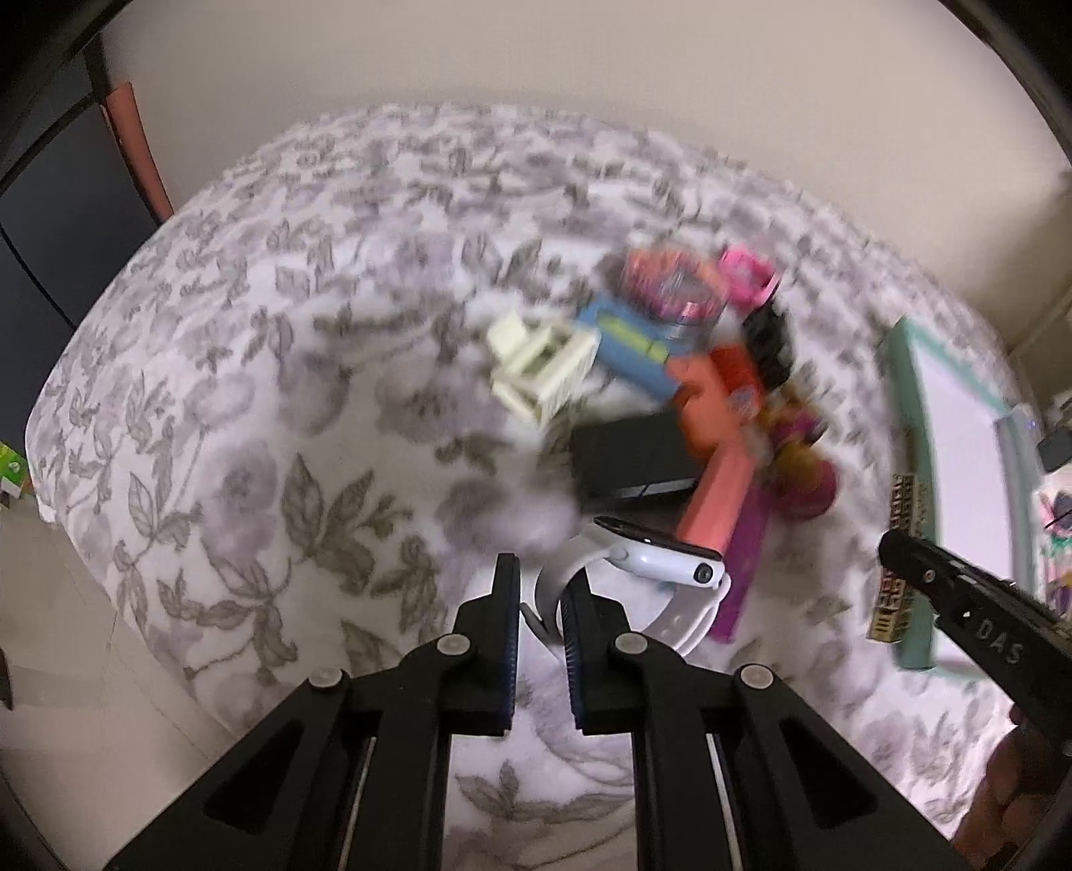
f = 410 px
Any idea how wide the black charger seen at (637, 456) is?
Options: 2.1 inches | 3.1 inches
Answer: 2.1 inches
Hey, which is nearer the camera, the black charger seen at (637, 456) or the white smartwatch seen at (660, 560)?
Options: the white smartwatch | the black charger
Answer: the white smartwatch
